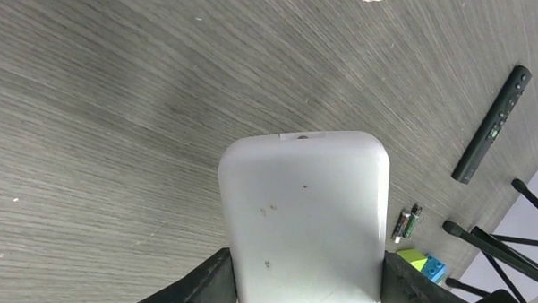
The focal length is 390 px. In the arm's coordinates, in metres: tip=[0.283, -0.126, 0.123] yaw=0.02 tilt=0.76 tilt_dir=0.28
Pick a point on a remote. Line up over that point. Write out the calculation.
Remote: pixel (509, 94)
Going straight down, the gripper lands at: (305, 255)
Offset right in the image: about 0.401 m
Offset up in the image: about -0.079 m (measured in the arm's xy plane; from this camera angle, the point appears above the landing spot)
Image right, in the arm's axes = (cos(yaw), sin(yaw)) = (cos(0.02), sin(0.02)) = (1.000, 0.020)
Image up, in the arm's axes = (-sin(yaw), cos(yaw)) = (-0.020, 1.000)
Move = offset right * image right + offset up * image up = 0.401 * (1.000, 0.020) + (-0.079) * (-0.020, 1.000) = (0.403, -0.071) m
New position = tip + move = (0.283, -0.126) + (0.403, -0.071) = (0.686, -0.197) m
Distance to move = sqrt(0.403^2 + (-0.071)^2) = 0.409 m
Lined up before moving (within 0.02 m)? 0.409 >= 0.02, so no
